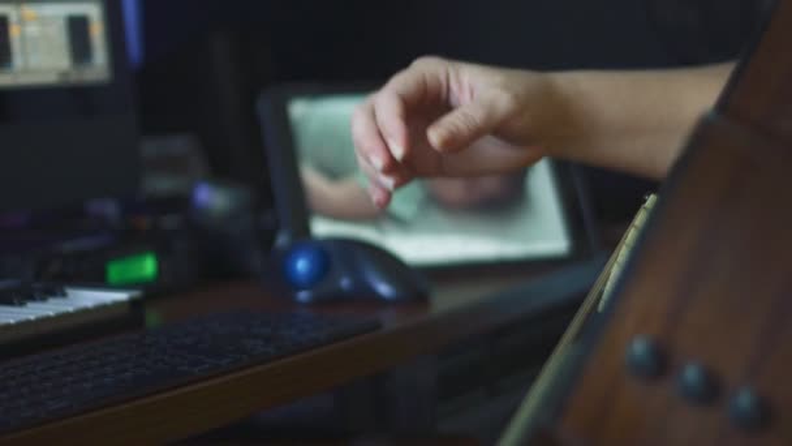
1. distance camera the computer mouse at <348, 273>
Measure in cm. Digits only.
135.5
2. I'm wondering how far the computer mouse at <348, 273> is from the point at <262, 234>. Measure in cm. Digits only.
23.4
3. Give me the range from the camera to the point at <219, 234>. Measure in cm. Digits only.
155.2
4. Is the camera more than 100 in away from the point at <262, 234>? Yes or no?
no
